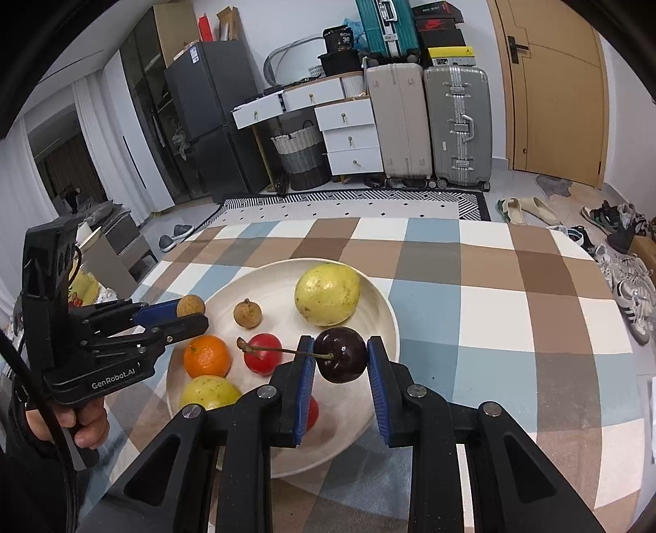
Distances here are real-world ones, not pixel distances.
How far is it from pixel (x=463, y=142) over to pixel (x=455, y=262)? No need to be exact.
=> 1.4 m
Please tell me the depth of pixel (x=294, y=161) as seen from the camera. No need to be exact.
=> 1.7 m
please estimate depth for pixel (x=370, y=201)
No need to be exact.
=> 1.5 m
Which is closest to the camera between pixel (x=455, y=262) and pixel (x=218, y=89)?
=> pixel (x=455, y=262)
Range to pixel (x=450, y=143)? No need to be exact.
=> 1.2 m
